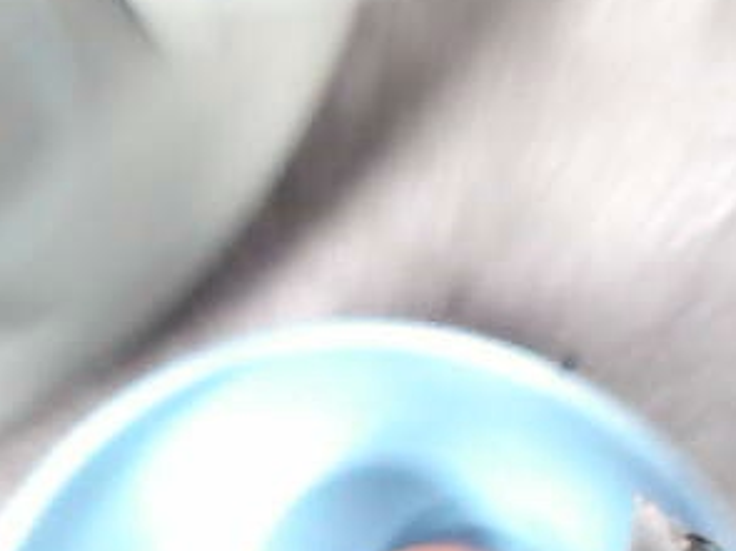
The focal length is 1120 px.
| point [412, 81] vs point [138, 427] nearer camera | point [138, 427] |
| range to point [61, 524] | 15.9cm |
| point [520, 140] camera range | 22.2cm |
